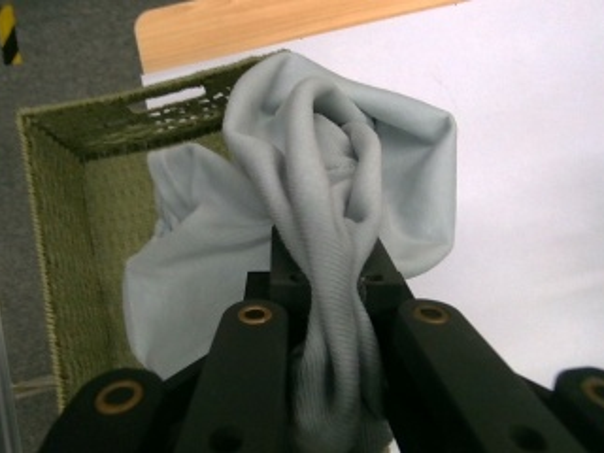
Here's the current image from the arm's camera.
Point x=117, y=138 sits 44.4 centimetres from the camera.
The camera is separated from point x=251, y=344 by 6.6 centimetres.
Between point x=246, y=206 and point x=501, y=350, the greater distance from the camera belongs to point x=501, y=350.
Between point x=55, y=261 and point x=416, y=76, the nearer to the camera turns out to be point x=55, y=261.
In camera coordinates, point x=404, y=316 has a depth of 7.4 centimetres.
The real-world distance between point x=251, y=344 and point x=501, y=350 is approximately 47.9 centimetres.
